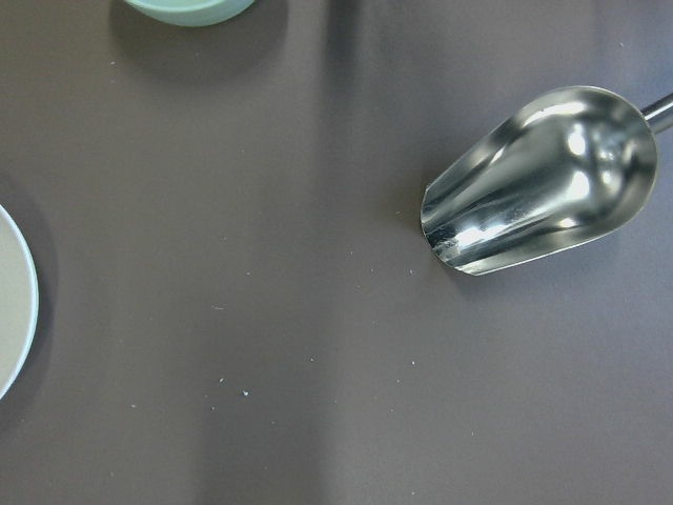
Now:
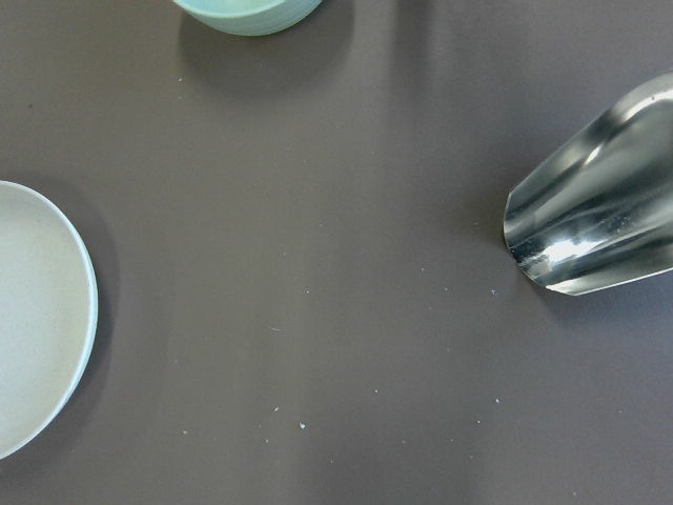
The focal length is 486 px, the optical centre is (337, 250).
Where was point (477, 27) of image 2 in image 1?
[401, 33]
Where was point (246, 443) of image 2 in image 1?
[194, 411]
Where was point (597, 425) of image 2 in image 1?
[491, 379]
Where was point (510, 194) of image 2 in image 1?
[427, 188]
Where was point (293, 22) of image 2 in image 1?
[230, 17]
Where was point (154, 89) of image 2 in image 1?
[85, 72]
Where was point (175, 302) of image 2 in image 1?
[118, 285]
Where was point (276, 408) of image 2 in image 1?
[221, 379]
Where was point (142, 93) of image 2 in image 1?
[73, 75]
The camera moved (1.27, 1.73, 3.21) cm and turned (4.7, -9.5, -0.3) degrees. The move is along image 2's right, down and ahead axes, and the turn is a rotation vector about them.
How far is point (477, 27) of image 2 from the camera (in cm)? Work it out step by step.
Same point in image 1: (401, 33)
Lens distortion: small
Corrected for the turn = (401, 33) rotated by (-4.7, 9.5, 0.3) degrees = (483, 73)
Disparity in y = 73 - 27 = 46 px
Pixels from centre = 73 - 250 = -177 px
Depth = (focal length * move down - pixels from centre * move ahead) / disparity = (486 * 1.73 - (-177) * 3.21) / 46 = (840.78 - (-568.17)) / 46 = 1408.95 / 46 = 30.6 cm
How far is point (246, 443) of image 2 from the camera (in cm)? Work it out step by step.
Same point in image 1: (194, 411)
Lens distortion: small
Corrected for the turn = (194, 411) rotated by (-4.7, 9.5, 0.3) degrees = (274, 450)
Disparity in x = 274 - 246 = 28 px
Pixels from centre = 274 - 337 = -63 px
Depth = (focal length * move right - pixels from centre * move ahead) / disparity = (486 * 1.27 - (-63) * 3.21) / 28 = (617.22 - (-202.23)) / 28 = 819.45 / 28 = 29.3 cm
